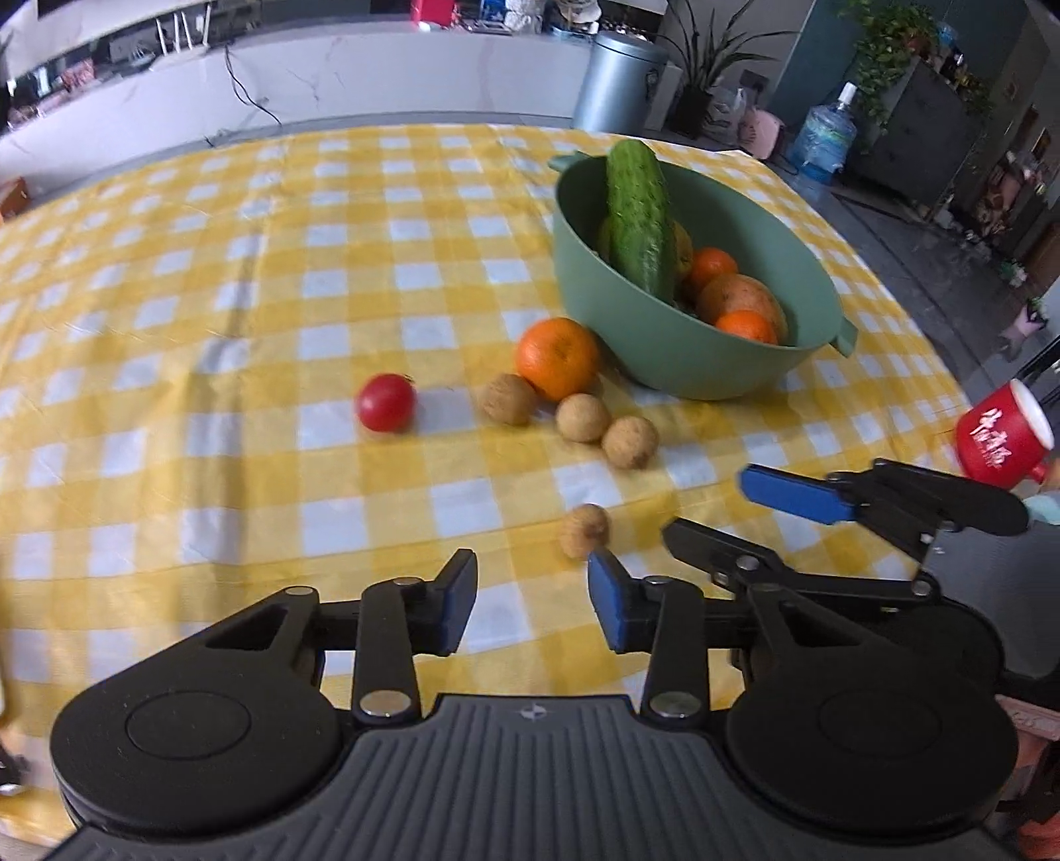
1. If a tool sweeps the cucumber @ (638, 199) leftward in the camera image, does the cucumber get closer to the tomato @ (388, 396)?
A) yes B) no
A
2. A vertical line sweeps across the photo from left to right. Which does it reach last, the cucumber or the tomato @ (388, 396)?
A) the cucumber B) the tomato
A
